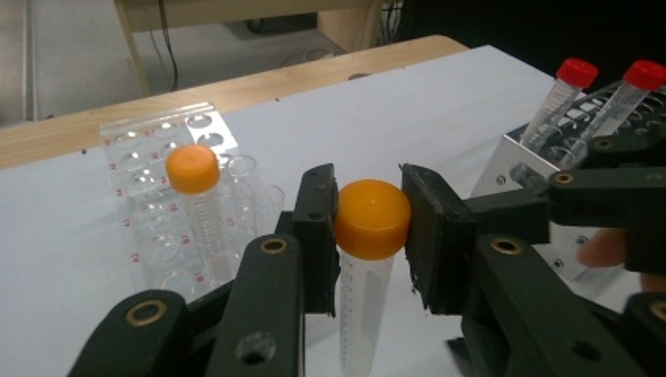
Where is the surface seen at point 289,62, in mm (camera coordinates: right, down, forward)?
(-245, -719, 1934)

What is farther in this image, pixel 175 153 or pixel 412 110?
pixel 412 110

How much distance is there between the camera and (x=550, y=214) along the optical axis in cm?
12.5

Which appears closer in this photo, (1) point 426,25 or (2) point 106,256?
(2) point 106,256

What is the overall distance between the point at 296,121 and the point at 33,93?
180.1 cm

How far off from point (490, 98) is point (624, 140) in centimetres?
35.8

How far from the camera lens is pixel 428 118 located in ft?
1.318

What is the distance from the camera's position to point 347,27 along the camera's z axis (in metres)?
1.932

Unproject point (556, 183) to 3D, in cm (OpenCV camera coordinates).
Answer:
(8.0, -0.2, 12.2)

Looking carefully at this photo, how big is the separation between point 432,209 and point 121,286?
0.228 m

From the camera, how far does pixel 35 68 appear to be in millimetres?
1695

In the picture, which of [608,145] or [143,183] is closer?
[608,145]

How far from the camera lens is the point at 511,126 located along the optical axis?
0.406m

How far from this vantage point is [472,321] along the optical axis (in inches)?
3.01

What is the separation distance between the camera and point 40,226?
253 millimetres

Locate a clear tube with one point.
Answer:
(362,299)

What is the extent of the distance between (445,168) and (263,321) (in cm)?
31.5

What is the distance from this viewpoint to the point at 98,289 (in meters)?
0.224
